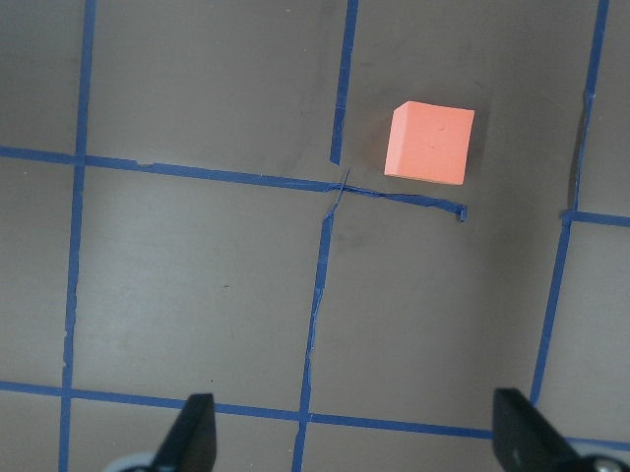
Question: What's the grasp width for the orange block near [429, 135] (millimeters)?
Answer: roughly 69 mm

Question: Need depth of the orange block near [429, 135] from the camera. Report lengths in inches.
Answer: roughly 15.2 in

